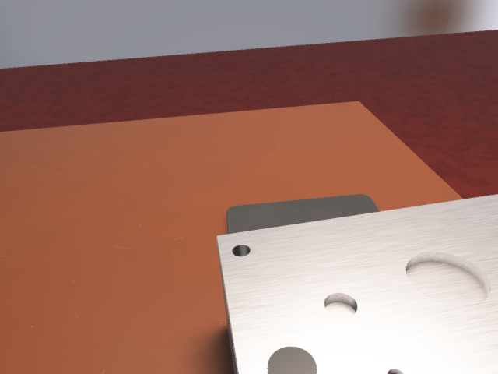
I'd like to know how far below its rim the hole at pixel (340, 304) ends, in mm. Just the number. 6
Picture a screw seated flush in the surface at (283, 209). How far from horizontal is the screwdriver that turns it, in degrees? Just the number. 90
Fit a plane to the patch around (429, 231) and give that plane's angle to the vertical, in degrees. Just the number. 90
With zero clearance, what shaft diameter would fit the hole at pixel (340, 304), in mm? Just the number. 16
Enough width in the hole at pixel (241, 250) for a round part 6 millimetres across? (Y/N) Y
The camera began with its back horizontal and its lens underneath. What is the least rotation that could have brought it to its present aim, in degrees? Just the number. 60
